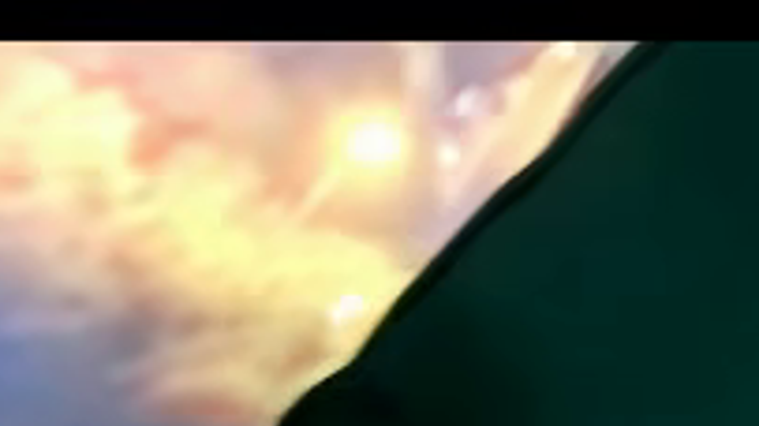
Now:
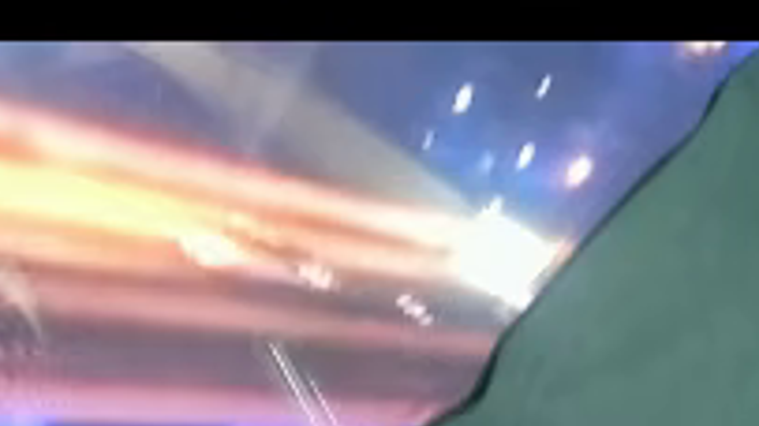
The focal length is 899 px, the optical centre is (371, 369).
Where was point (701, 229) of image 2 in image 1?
out of view
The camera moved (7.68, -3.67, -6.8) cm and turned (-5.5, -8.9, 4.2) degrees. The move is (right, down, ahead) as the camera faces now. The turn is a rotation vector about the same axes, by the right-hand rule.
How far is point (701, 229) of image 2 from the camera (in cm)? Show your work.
Same point in image 1: out of view, so can't triangulate
Depth by eye ≈ 29.7 cm
